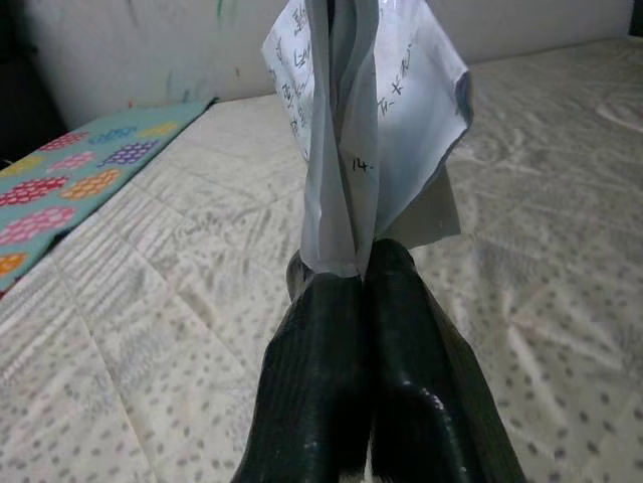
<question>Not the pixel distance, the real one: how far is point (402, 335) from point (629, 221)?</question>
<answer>Straight line: 20.1 inches.</answer>
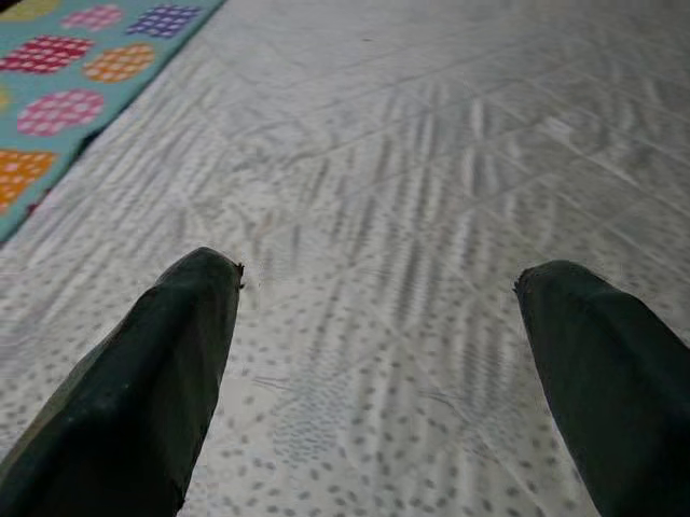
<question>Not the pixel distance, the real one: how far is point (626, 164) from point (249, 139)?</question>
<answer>Straight line: 20.0 inches.</answer>
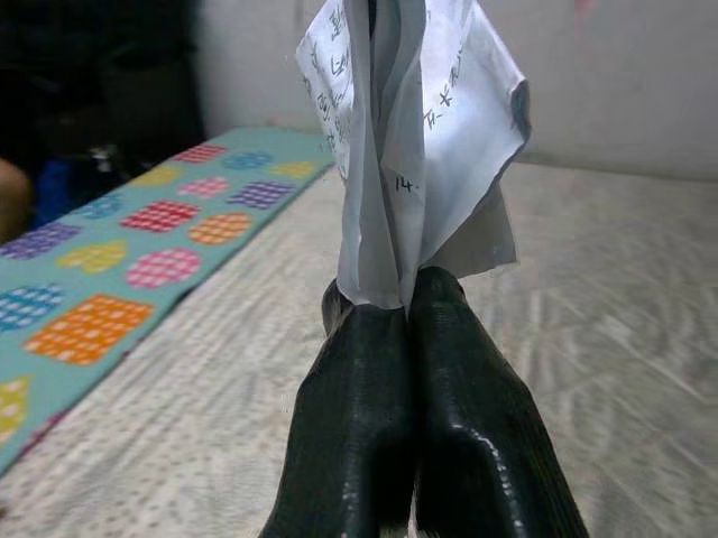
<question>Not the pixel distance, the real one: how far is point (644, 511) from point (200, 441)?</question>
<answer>Straight line: 18.4 inches.</answer>
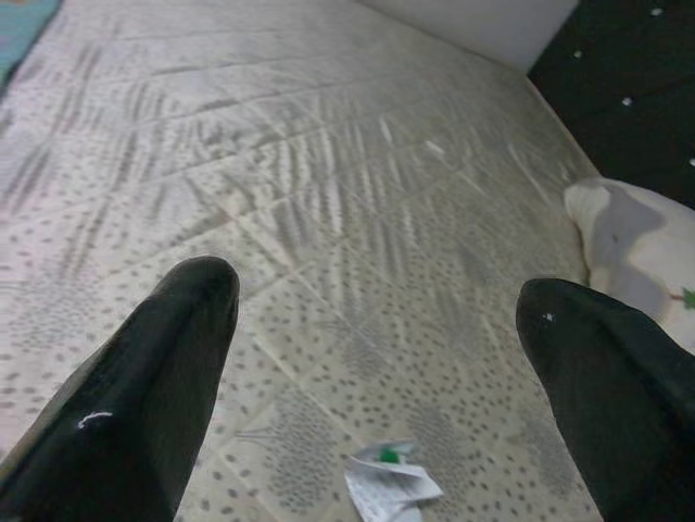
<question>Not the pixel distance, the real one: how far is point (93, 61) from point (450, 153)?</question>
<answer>Straight line: 24.5 inches.</answer>
